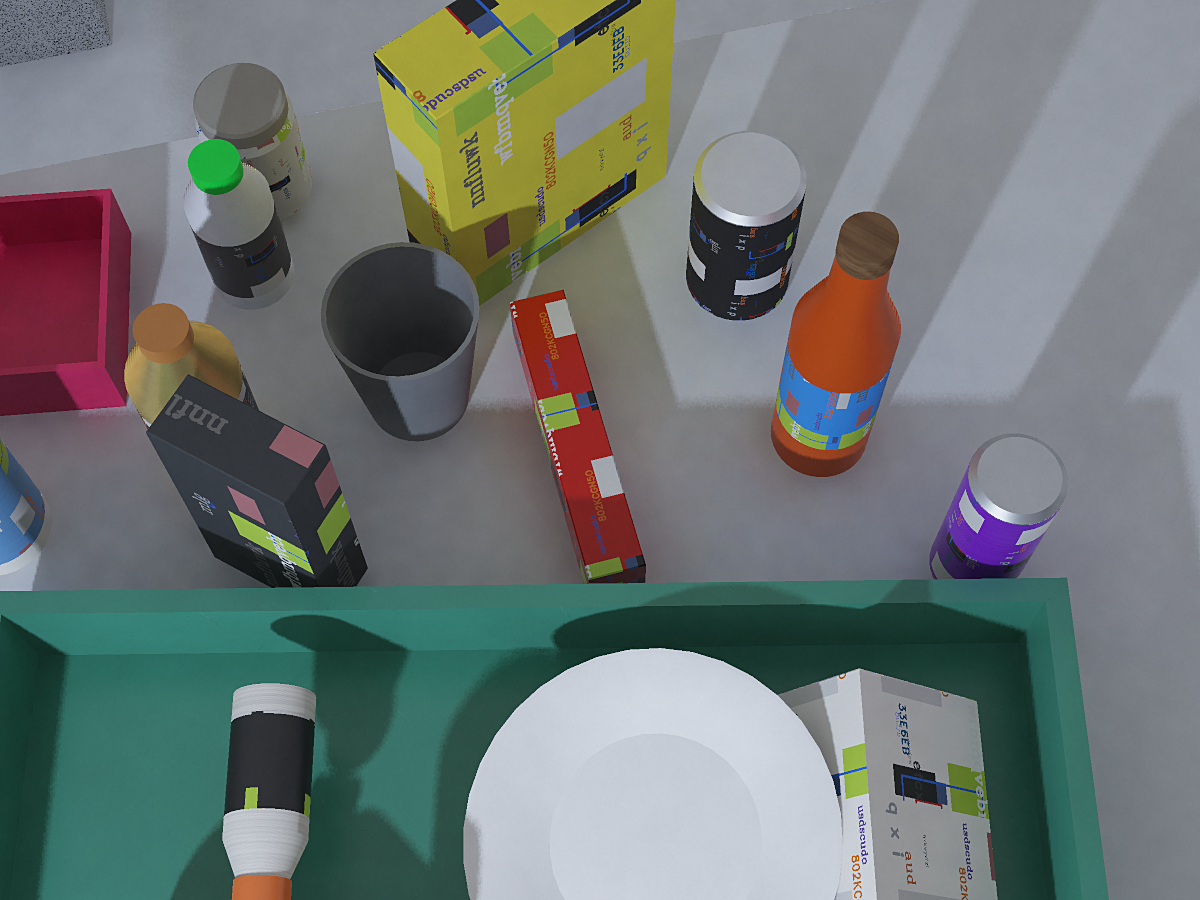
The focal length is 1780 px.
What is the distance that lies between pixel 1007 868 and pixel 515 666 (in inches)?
11.78

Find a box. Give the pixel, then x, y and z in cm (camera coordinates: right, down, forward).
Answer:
(257, 490), at (-17.2, 2.0, 89.3)

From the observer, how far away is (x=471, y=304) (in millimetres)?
1027

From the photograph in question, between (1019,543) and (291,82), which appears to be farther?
(291,82)

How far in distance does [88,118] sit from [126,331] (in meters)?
1.156

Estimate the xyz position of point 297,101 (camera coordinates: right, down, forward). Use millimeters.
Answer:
(-374, -430, 2194)

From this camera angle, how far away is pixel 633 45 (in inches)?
40.22

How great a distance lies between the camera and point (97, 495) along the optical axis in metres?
1.085

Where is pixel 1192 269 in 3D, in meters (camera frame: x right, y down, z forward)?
(0.383, -0.117, 1.149)

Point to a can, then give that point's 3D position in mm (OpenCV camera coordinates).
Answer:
(744, 224), at (83, -130, 1026)

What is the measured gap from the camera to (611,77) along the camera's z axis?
103.2 centimetres

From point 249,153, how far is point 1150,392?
579 mm

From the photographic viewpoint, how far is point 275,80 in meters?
1.090

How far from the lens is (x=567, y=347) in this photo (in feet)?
3.542

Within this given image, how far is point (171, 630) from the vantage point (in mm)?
1002

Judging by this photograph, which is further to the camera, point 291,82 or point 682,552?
point 291,82

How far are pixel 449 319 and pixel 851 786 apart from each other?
1.233 feet

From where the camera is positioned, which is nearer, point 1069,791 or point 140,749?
point 1069,791

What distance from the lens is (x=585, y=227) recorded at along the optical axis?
3.793 ft
